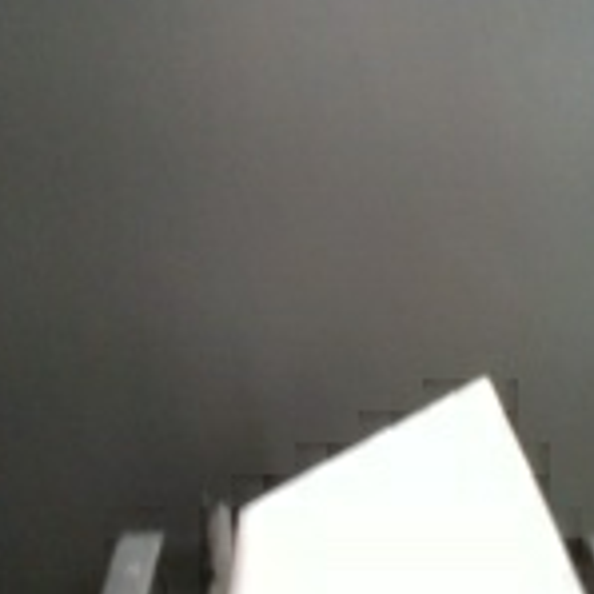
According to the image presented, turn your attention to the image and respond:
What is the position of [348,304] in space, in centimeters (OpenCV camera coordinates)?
(0.9, 0.1, 10.3)

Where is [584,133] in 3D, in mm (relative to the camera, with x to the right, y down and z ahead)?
(54, -17, 116)

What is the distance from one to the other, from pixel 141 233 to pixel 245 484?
2.7 centimetres

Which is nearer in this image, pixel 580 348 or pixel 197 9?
pixel 197 9

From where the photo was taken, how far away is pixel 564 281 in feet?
0.386

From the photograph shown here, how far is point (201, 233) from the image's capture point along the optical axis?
9.4 cm

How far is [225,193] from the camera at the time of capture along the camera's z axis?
9.5 cm

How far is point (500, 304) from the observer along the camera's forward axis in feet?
0.372

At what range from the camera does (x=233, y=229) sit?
9.6 centimetres

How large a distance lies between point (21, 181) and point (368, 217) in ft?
0.168

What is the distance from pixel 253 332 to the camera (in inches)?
3.88

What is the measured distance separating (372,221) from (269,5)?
1.02 inches

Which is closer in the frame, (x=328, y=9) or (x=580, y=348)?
(x=328, y=9)

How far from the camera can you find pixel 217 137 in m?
0.094

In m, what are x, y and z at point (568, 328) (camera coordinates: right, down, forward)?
(0.052, 0.003, 0.119)

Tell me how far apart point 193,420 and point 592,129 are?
8.0 cm

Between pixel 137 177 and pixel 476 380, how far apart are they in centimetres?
6.2

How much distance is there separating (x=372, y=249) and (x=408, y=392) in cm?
1.6

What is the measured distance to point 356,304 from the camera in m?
0.104

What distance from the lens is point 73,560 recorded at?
9.3cm

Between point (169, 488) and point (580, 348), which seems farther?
point (580, 348)
